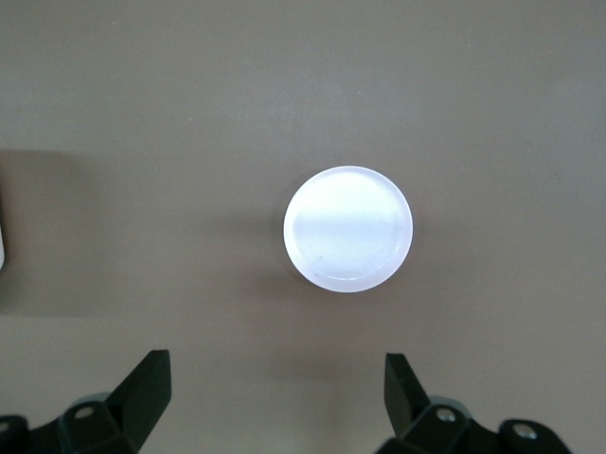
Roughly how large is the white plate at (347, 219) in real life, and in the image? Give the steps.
True size ≈ 18.5 cm
Opposite edges: (284, 229), (412, 229)
Size in the image = 412 - 284 = 128 px
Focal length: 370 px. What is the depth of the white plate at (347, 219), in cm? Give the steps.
Depth = focal length · true size / size in the image = 370 · 18.5 / 128 = 53.5 cm
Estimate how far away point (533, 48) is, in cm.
49.1
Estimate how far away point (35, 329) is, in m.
0.567
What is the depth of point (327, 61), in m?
0.498
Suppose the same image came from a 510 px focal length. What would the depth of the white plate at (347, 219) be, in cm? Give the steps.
Depth = focal length · true size / size in the image = 510 · 18.5 / 128 = 73.7 cm
